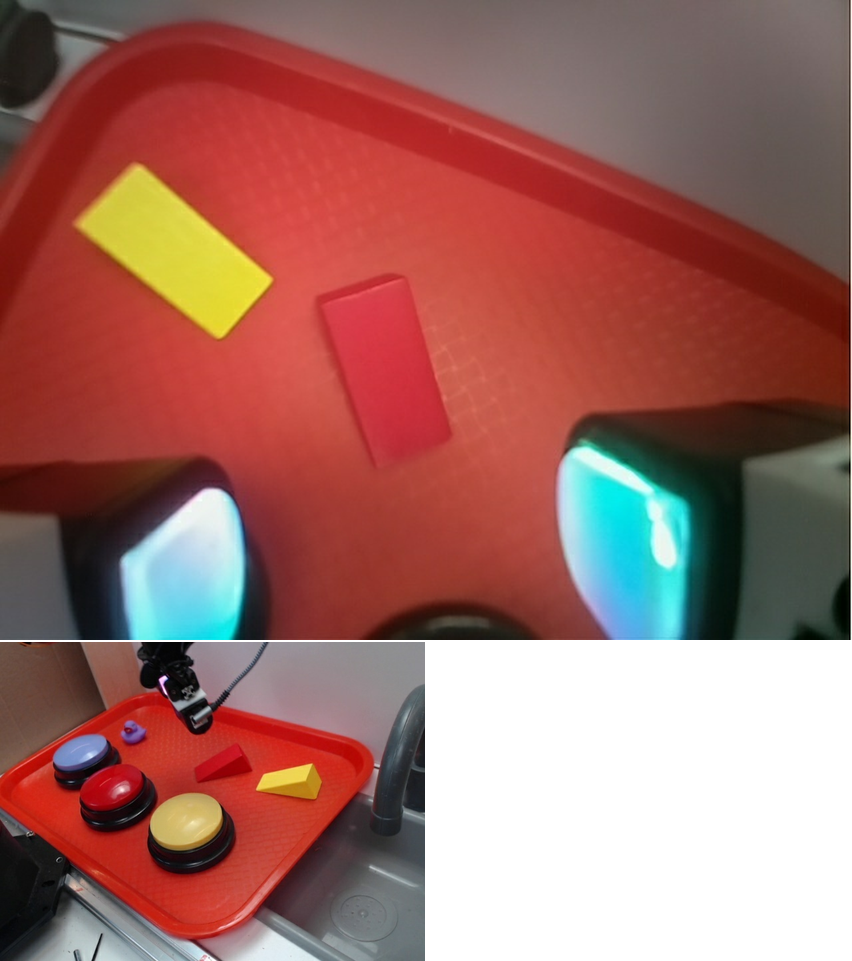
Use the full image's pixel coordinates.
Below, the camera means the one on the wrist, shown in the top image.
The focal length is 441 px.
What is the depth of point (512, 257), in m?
0.169
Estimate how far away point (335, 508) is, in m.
0.148
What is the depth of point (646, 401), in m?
0.165
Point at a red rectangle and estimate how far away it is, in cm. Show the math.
Position in the image: (384, 369)
Edges: (360, 286), (413, 454)
Size in pixels = √((413 - 360)² + (454 - 286)²) = 176 px
Physical size ≈ 5.9 cm
Depth = focal length · physical size / size in pixels = 441 · 5.9 / 176 = 14.8 cm
